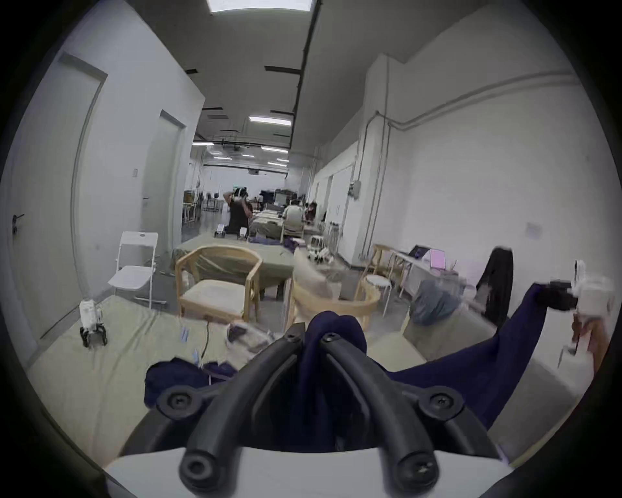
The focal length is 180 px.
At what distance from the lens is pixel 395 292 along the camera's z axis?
9.630 ft

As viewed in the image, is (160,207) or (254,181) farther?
(254,181)

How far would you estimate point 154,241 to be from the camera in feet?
4.097

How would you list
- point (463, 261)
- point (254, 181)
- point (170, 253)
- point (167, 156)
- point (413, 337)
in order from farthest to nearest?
1. point (254, 181)
2. point (170, 253)
3. point (167, 156)
4. point (463, 261)
5. point (413, 337)

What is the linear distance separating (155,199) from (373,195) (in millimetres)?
3862

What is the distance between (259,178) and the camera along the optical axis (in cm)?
626.8

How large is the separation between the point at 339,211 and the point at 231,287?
4.092 m

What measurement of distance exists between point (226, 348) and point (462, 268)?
246.6 cm

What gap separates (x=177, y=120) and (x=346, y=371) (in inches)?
138.48

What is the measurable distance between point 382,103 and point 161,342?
4.857m

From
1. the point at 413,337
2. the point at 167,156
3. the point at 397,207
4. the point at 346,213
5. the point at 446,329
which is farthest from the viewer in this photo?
the point at 346,213

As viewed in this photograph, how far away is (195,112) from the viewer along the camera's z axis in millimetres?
2315

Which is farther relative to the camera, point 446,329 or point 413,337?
point 413,337

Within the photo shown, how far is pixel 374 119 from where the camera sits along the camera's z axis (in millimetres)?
3129

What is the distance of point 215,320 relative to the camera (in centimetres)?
100.3

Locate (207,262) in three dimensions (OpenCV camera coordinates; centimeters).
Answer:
(-108.4, 13.2, 172.6)

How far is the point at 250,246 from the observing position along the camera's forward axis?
239.4 cm

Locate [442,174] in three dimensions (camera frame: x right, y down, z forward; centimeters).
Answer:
(194.8, -110.9, 213.2)

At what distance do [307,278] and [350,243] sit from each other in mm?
3146

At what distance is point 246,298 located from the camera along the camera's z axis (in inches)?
40.92

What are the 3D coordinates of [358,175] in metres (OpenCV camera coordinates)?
(1.063, -1.648, 3.816)

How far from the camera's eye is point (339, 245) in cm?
465.3
